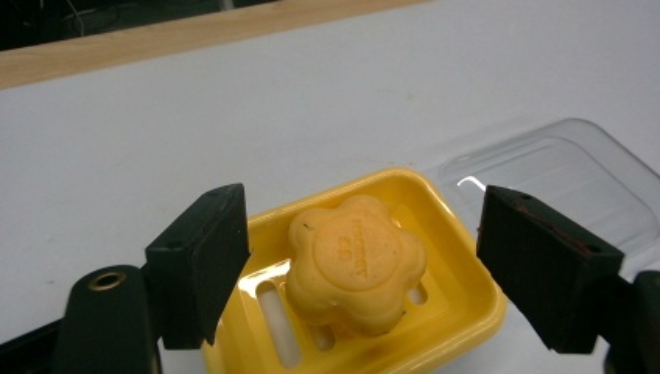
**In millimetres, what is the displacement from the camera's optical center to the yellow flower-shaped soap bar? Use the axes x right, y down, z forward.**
12, 31, 143

